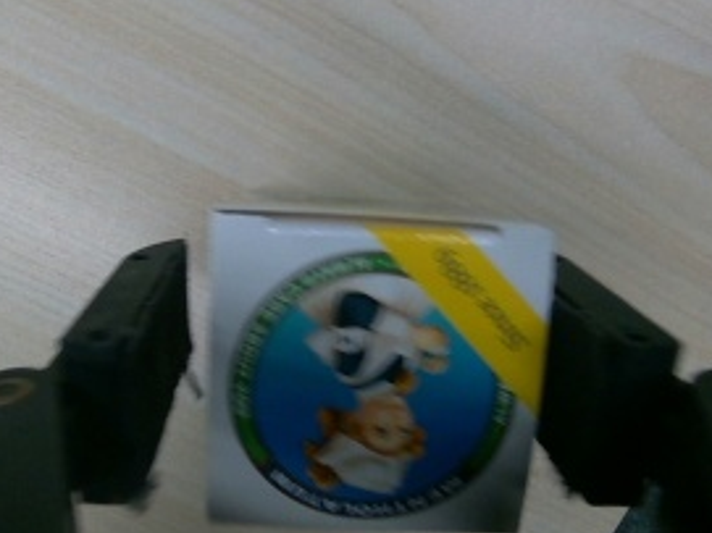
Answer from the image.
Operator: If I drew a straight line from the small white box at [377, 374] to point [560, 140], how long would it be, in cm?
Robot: around 7.9 centimetres
